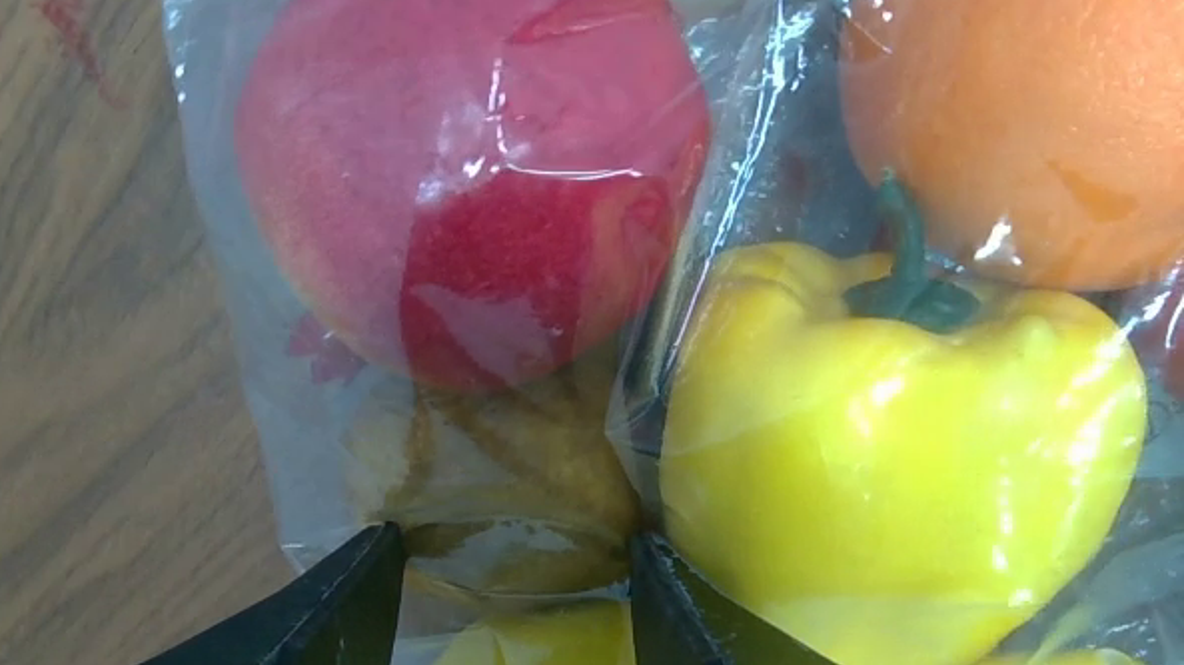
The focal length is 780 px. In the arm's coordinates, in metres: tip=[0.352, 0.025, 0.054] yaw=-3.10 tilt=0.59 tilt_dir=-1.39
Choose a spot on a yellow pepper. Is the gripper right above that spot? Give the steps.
Yellow pepper: pixel (901, 448)
Spot straight below the gripper: (515, 542)
Error right in the image ≈ 0.060 m
Error up in the image ≈ 0.030 m
Image right, in the arm's axes = (cos(yaw), sin(yaw)) = (cos(-3.10), sin(-3.10)) = (-0.999, -0.042)
Image up, in the arm's axes = (-sin(yaw), cos(yaw)) = (0.042, -0.999)
Move = error right × image right + error up × image up = 0.060 × (-0.999, -0.042) + 0.030 × (0.042, -0.999) = (-0.059, -0.032) m
Goal = tip + move = (0.352, 0.025) + (-0.059, -0.032) = (0.293, -0.007) m
Distance to move = √((-0.059)² + (-0.032)²) = 0.067 m
Lined up (within 0.02 m)? 0.067 ≥ 0.02, so no
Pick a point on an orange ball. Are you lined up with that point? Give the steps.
Orange ball: pixel (1013, 58)
Spot straight below the gripper: (515, 542)
Error right in the image ≈ 0.075 m
Error up in the image ≈ 0.085 m
Image right, in the arm's axes = (cos(yaw), sin(yaw)) = (cos(-3.10), sin(-3.10)) = (-0.999, -0.042)
Image up, in the arm's axes = (-sin(yaw), cos(yaw)) = (0.042, -0.999)
Move = error right × image right + error up × image up = 0.075 × (-0.999, -0.042) + 0.085 × (0.042, -0.999) = (-0.071, -0.088) m
Goal = tip + move = (0.352, 0.025) + (-0.071, -0.088) = (0.281, -0.063) m
Distance to move = √((-0.071)² + (-0.088)²) = 0.113 m
Lined up (within 0.02 m)? 0.113 ≥ 0.02, so no
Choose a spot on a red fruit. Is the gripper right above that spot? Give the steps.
Red fruit: pixel (472, 124)
Spot straight below the gripper: (515, 542)
Error right in the image ≈ -0.004 m
Error up in the image ≈ 0.074 m
Image right, in the arm's axes = (cos(yaw), sin(yaw)) = (cos(-3.10), sin(-3.10)) = (-0.999, -0.042)
Image up, in the arm's axes = (-sin(yaw), cos(yaw)) = (0.042, -0.999)
Move = error right × image right + error up × image up = -0.004 × (-0.999, -0.042) + 0.074 × (0.042, -0.999) = (0.007, -0.074) m
Goal = tip + move = (0.352, 0.025) + (0.007, -0.074) = (0.359, -0.049) m
Distance to move = √(0.007² + (-0.074)²) = 0.074 m
Lined up (within 0.02 m)? 0.074 ≥ 0.02, so no
